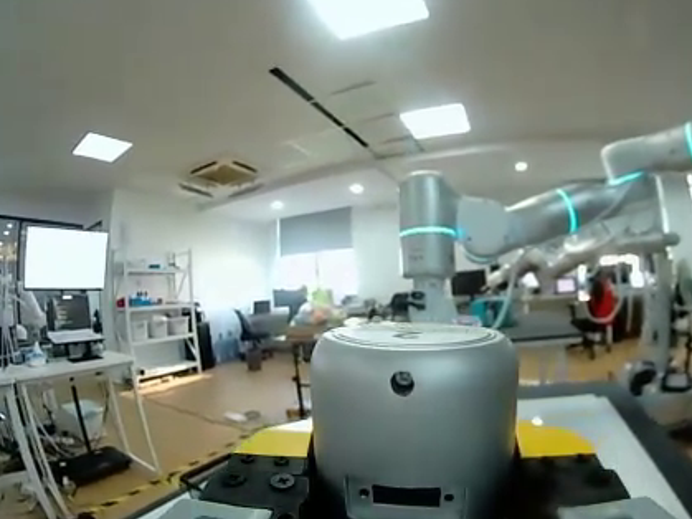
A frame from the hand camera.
In the real scene, the probe @ [413, 478] and the spot at pixel [151, 263] are separated by 17 feet, point to point.
The range from the camera to the spot at pixel [631, 369] is 6 feet.
The straight-line distance between the spot at pixel [631, 369] and the spot at pixel [256, 149] is 13 feet.
Straight-line distance, the spot at pixel [512, 73] to the spot at pixel [582, 86]: 2 feet.
The nearer to the camera, of the spot at pixel [582, 86] and the probe @ [413, 478], is the probe @ [413, 478].
From the viewpoint of this photo, the spot at pixel [273, 0] is 5 feet away.
Comparing how far the spot at pixel [512, 73] and the spot at pixel [151, 263] are from the camera, the nearer is the spot at pixel [512, 73].
